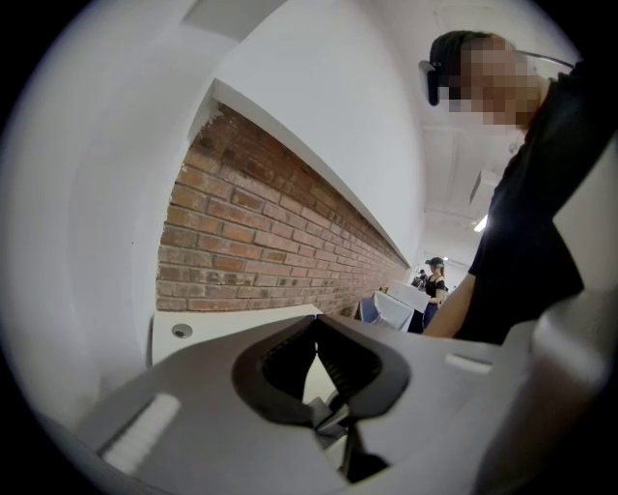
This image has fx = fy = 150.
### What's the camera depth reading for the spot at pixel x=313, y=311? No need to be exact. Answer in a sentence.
The spot at pixel x=313, y=311 appears at a camera distance of 83 cm.

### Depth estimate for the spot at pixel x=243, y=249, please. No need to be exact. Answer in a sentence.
From the lens, the spot at pixel x=243, y=249 is about 51 cm away.

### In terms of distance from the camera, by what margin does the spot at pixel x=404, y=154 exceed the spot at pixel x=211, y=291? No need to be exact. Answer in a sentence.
Behind the spot at pixel x=211, y=291, at a greater camera distance, sits the spot at pixel x=404, y=154, by 55 cm.

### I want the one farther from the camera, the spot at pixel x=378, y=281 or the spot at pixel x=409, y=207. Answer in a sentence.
As for the spot at pixel x=378, y=281 and the spot at pixel x=409, y=207, the farther away is the spot at pixel x=378, y=281.

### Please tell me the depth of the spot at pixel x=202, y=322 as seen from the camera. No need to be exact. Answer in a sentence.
In this image, the depth of the spot at pixel x=202, y=322 is roughly 41 cm.

